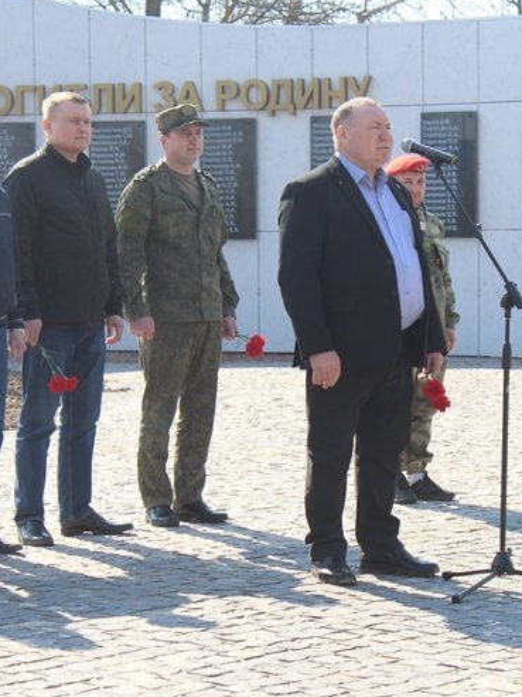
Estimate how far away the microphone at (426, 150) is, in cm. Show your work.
Opposite edges: (401, 143), (456, 163)
Real size across the view ≈ 23.8 cm
Size in the image = √((456 − 401)² + (163 − 143)²) = 59 px
Focal length ≈ 1910 px
Distance from the camera = focal length × real size / size in the image = 1910 × 23.8 / 59 = 770.5 cm
